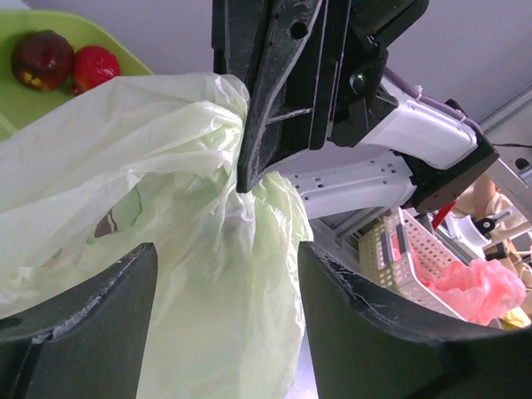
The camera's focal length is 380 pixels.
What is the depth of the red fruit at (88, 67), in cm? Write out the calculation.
Actual span ≈ 7.0 cm
Edges: (72, 75), (114, 55)
Span in pixels = √((114 − 72)² + (75 − 55)²) = 47 px
Depth = focal length × actual span ÷ span in pixels = 380 × 7.0 ÷ 47 = 56.6 cm
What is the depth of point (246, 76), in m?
0.172
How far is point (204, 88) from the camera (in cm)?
16.3
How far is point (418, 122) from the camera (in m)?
0.372
